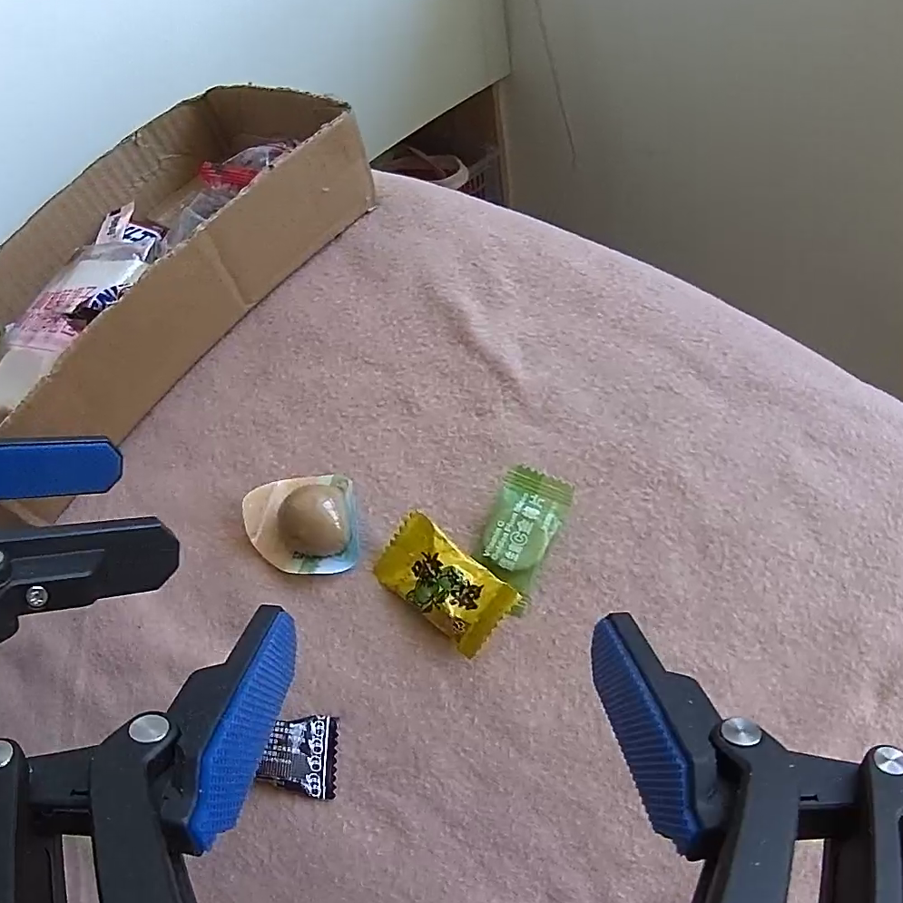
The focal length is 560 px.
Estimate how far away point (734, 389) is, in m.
0.199
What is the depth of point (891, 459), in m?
0.172
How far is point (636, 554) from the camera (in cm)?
17.8
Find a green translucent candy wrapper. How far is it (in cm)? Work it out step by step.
Location: (533, 503)
Endpoints: (486, 526), (547, 551)
Size in pixels = sqrt((547 - 486)**2 + (551 - 526)**2) = 66 px
Actual size ~ 2.2 cm
Depth = focal length * actual size / size in pixels = 560 * 2.2 / 66 = 18.7 cm
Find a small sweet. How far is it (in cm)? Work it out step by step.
Location: (422, 564)
Endpoints: (420, 610), (466, 554)
Size in pixels = sqrt((466 - 420)**2 + (610 - 554)**2) = 72 px
Actual size ~ 2.3 cm
Depth = focal length * actual size / size in pixels = 560 * 2.3 / 72 = 17.9 cm
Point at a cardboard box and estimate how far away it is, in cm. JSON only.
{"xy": [200, 289], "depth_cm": 22.1}
